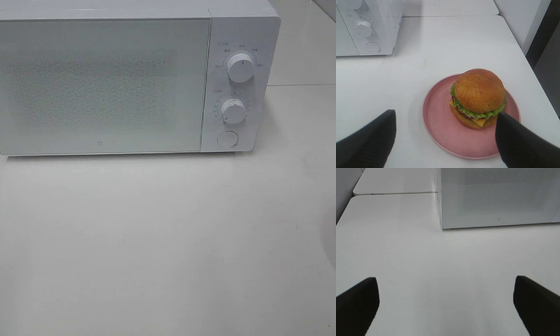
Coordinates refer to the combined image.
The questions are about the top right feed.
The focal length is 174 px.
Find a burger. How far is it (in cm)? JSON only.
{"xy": [478, 98], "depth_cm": 31.5}
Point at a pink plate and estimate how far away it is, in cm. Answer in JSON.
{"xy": [440, 122], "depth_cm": 37.2}
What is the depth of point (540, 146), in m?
0.080
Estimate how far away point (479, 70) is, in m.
0.347
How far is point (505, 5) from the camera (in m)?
0.681
